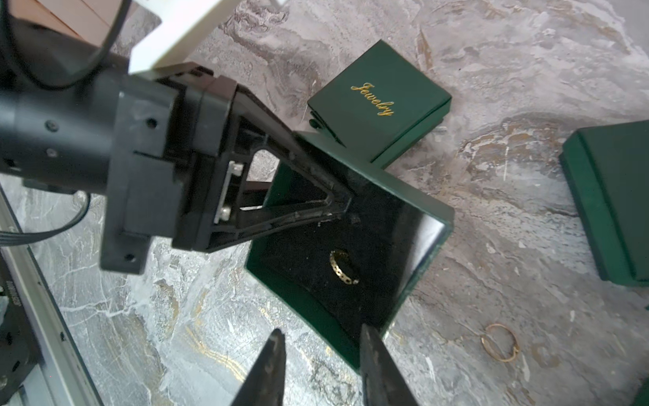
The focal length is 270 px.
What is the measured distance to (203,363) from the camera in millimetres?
230

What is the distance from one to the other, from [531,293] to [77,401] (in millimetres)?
395

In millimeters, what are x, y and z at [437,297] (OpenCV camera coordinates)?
(81, 63, 192)

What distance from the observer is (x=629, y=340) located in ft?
0.51

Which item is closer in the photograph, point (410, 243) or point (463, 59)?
point (410, 243)

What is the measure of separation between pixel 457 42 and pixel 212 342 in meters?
0.34

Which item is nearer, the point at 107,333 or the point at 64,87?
the point at 64,87

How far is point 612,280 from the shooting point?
0.15 metres

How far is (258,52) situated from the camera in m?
0.33

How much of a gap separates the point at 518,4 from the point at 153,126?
0.32 m

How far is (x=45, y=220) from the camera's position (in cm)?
35.5

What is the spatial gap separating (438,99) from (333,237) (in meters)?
0.13

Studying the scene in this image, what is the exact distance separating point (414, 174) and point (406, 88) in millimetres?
66

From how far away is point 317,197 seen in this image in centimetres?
14.5

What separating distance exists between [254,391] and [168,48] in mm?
104

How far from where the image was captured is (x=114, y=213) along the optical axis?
0.09m

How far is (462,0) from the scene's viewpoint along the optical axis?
261 mm

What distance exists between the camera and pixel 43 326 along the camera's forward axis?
0.29 m

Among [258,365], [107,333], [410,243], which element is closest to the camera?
[258,365]

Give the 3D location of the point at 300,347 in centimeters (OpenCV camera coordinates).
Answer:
(-1.9, 10.4, 21.0)

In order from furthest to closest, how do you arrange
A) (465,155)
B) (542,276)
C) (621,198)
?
(465,155) > (542,276) > (621,198)

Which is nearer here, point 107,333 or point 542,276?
point 542,276

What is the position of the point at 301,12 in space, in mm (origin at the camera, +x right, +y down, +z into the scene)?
(-29, -226, 329)
